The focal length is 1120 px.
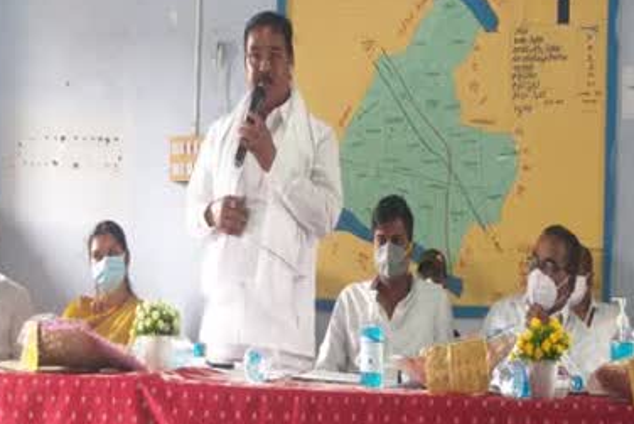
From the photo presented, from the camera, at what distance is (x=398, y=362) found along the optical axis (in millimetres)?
2612

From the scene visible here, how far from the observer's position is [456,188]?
4916 millimetres

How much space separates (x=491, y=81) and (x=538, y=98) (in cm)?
22

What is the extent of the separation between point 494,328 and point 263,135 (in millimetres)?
1687

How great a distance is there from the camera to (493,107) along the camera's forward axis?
16.1 ft

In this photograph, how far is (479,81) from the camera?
4918mm

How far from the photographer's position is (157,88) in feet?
17.6

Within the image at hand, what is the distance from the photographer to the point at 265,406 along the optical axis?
91.5 inches

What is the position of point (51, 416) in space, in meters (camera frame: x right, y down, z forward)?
(-0.57, 0.44, 2.42)

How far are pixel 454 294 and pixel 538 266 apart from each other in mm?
1383

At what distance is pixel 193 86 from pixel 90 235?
85 cm

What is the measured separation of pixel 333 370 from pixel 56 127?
2622mm

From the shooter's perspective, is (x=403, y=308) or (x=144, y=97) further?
(x=144, y=97)

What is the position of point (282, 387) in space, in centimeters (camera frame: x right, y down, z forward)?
(-7, 37, 236)

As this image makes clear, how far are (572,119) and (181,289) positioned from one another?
1948 millimetres

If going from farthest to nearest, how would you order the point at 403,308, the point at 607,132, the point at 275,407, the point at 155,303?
the point at 607,132, the point at 403,308, the point at 155,303, the point at 275,407

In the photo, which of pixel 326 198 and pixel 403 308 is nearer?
pixel 326 198

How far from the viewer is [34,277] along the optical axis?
541 cm

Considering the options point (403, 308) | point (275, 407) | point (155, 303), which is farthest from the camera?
point (403, 308)

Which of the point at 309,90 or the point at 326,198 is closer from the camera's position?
the point at 326,198

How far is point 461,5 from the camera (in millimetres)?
4935

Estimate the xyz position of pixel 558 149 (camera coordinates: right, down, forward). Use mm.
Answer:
(1049, -270, 4819)

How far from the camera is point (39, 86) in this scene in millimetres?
5509
